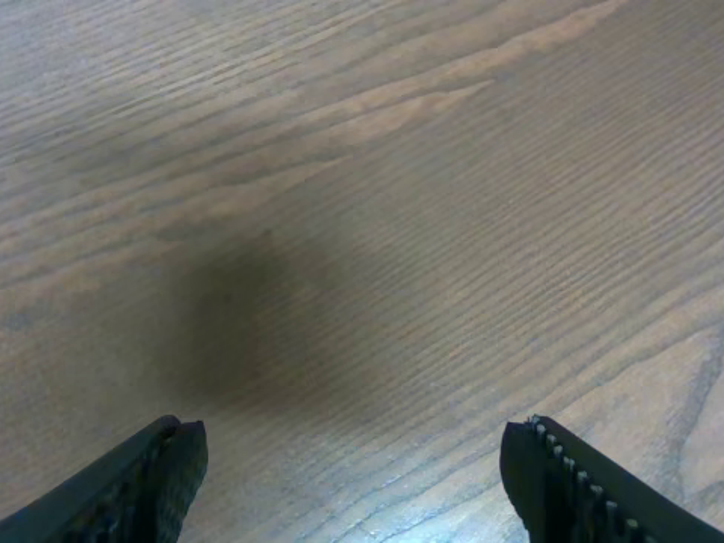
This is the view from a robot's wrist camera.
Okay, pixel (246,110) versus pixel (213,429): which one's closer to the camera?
pixel (213,429)
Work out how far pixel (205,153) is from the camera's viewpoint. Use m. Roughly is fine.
approx. 0.26 m
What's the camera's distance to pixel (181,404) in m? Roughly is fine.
approx. 0.22 m
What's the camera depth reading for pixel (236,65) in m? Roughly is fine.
approx. 0.28 m
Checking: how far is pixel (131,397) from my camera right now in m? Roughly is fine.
approx. 0.22 m
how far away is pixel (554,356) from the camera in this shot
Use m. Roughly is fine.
approx. 0.24 m
